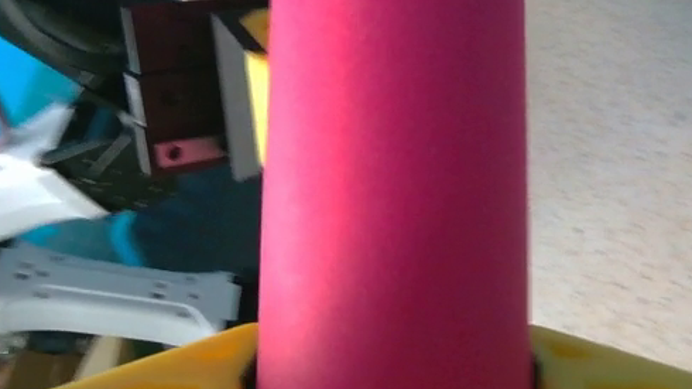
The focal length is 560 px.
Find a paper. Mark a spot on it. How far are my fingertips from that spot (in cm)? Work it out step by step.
Where the fingertips would meet: at (390, 350), depth: about 9.3 cm
Paper: at (401, 82), depth: about 6.7 cm
Ahead = object depth - fingertip depth = 6.7 - 9.3 = -2.6 cm
Right of the fingertips: about 0.1 cm
Down from the fingertips: about -4.2 cm
Distance = sqrt(ahead^2 + right^2 + down^2) = sqrt((-2.6)^2 + 0.1^2 + (-4.2)^2) = 4.9 cm
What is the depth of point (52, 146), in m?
0.320
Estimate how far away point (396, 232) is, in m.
0.065
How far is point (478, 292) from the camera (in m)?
0.066
